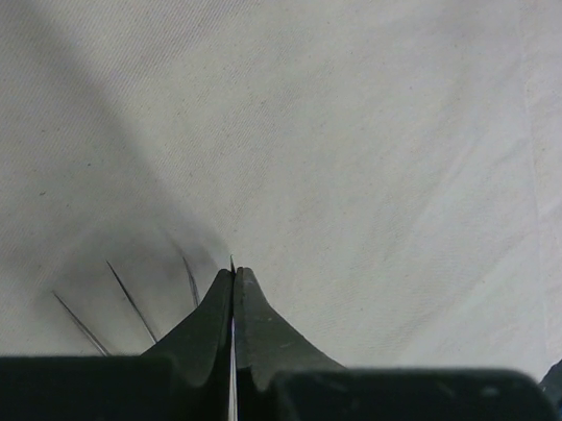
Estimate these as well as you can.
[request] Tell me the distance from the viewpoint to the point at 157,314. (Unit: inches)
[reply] 5.8 inches
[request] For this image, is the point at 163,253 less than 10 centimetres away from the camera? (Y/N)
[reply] N
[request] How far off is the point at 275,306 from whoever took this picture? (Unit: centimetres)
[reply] 17.4 centimetres
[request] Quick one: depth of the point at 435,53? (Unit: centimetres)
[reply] 17.6 centimetres
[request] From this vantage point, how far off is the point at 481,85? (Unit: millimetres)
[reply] 195 millimetres
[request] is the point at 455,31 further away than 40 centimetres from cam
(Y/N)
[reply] N
